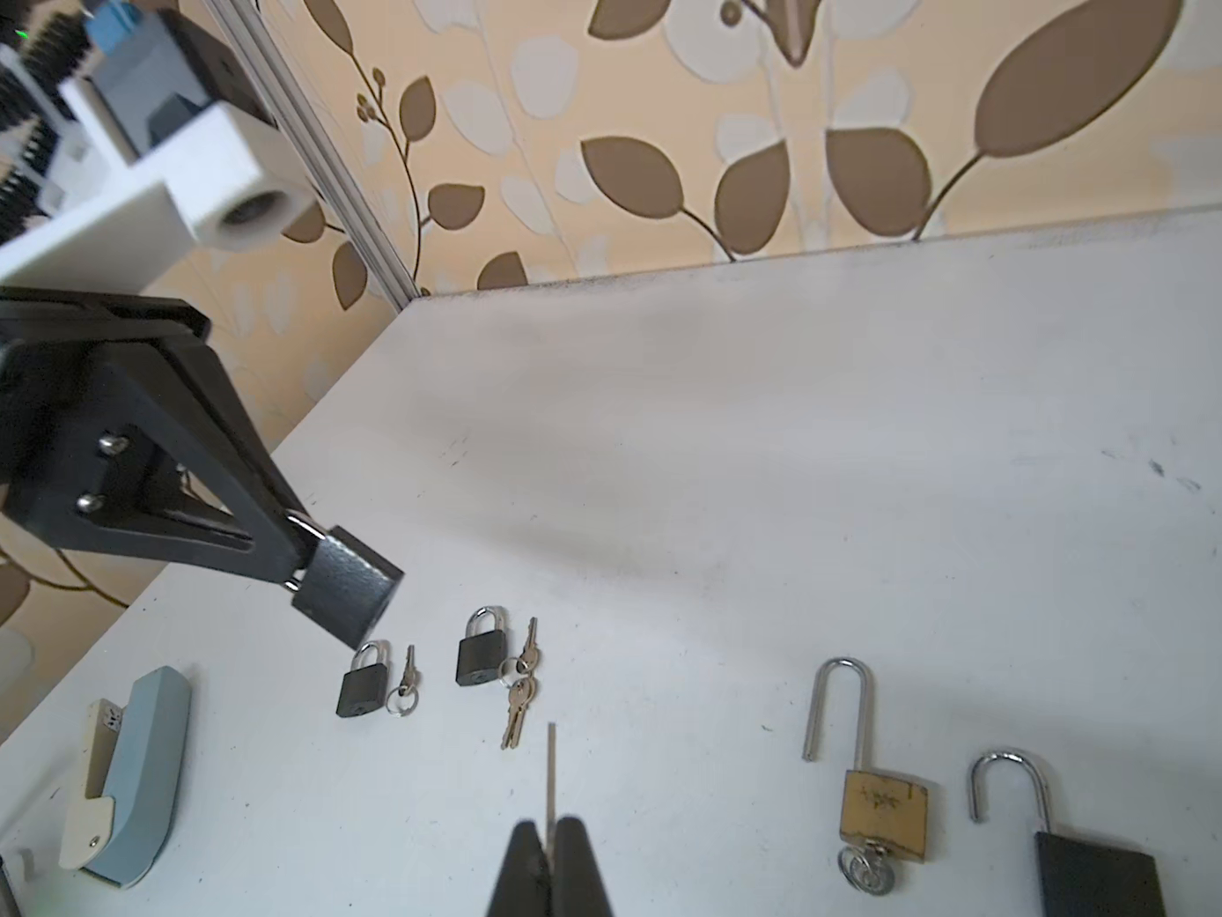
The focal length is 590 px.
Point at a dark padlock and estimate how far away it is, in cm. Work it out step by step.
Location: (348, 587)
Edge pixels: (302, 613), (355, 538)
Span in the image = √((355 − 302)² + (613 − 538)²) = 92 px
Physical span ≈ 3.0 cm
Depth = focal length × physical span / span in the image = 590 × 3.0 / 92 = 19.2 cm
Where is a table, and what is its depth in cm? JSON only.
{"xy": [874, 459], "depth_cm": 36.3}
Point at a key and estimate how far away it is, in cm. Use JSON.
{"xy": [550, 769], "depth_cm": 31.9}
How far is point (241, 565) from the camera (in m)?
0.195
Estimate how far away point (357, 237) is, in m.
0.849
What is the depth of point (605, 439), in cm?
48.1
